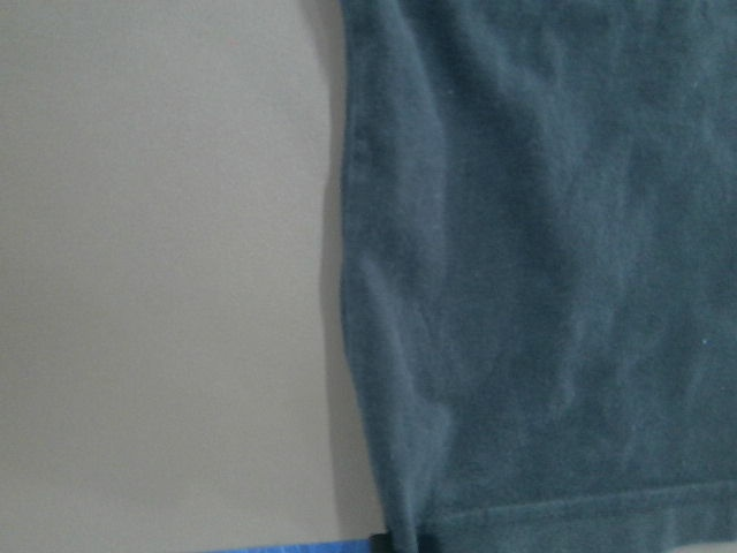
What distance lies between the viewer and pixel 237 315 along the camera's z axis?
145 millimetres

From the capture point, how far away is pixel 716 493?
0.182 m

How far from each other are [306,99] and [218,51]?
2.5cm

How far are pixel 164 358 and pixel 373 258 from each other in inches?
2.46

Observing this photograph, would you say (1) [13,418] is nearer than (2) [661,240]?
Yes

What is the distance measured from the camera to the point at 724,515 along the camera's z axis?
0.602ft

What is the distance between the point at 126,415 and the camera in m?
0.142

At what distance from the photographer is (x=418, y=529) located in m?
0.160

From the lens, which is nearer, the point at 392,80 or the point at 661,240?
the point at 392,80

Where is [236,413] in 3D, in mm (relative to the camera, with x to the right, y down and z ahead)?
(-36, 37, 148)

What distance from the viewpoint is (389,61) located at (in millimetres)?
146

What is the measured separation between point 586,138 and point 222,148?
4.17 inches

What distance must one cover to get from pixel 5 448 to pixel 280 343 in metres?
0.074

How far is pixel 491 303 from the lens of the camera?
0.522 feet

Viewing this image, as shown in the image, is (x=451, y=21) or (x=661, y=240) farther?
(x=661, y=240)

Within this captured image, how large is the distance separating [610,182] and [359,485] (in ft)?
0.388

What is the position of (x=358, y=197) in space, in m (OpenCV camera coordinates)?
(-0.003, -0.023, 0.148)

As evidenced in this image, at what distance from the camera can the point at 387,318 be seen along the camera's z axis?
15.2 centimetres

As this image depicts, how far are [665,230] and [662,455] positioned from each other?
7.4 centimetres

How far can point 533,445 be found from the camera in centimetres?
16.6

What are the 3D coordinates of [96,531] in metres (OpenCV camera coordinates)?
(-0.073, 0.067, 0.143)
